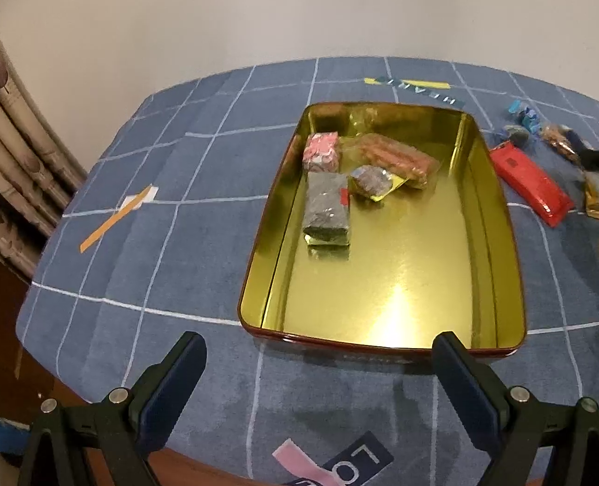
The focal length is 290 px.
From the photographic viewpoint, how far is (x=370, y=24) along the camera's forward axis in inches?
15.15

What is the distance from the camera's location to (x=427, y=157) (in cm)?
23.7

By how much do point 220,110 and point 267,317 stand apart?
0.34 meters

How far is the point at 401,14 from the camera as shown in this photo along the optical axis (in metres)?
0.35

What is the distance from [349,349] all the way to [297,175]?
0.547 feet

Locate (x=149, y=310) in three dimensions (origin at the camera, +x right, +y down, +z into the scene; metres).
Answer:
(-0.139, 0.060, 0.232)

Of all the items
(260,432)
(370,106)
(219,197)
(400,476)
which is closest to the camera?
(400,476)

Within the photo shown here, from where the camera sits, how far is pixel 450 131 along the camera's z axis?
0.839 feet

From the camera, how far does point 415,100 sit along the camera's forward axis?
1.105 feet

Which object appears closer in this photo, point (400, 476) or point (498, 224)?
point (400, 476)

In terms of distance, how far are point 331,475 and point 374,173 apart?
9.15 inches

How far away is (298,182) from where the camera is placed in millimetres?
260

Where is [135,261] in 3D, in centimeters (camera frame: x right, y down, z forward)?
(-17.1, 1.8, 26.4)

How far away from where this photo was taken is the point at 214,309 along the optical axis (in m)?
0.22

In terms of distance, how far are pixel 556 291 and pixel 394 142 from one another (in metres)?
0.20

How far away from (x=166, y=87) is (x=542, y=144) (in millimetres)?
724

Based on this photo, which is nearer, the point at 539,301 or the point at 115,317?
the point at 539,301

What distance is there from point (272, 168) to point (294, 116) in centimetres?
10.3

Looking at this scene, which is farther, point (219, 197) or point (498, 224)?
point (219, 197)

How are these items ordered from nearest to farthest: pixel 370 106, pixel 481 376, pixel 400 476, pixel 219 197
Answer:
pixel 481 376, pixel 400 476, pixel 370 106, pixel 219 197

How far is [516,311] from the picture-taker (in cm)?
13.4

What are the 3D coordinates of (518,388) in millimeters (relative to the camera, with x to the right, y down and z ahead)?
(64, 43, 58)

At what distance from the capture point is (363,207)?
0.815ft
